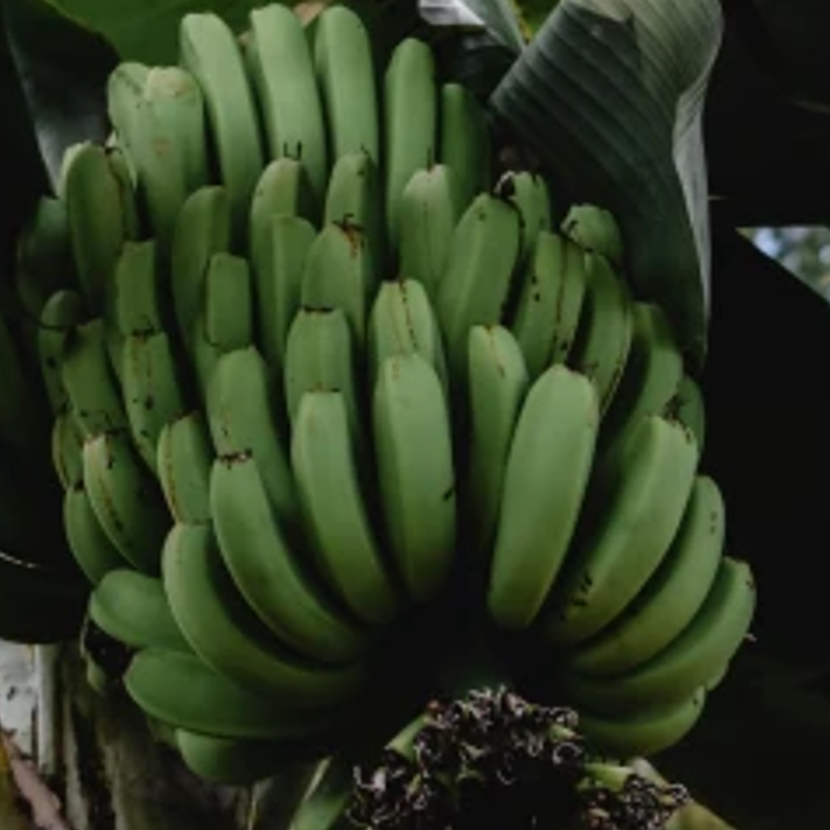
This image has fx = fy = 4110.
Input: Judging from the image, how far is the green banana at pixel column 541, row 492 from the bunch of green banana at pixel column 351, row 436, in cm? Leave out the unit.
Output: 10.3
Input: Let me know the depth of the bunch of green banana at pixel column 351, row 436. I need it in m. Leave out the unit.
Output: 2.143
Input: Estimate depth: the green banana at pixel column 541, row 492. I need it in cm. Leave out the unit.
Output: 213.4
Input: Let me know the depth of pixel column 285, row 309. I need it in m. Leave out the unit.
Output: 2.196
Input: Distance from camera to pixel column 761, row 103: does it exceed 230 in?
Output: nope
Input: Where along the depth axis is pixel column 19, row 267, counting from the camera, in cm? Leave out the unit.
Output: 232.3
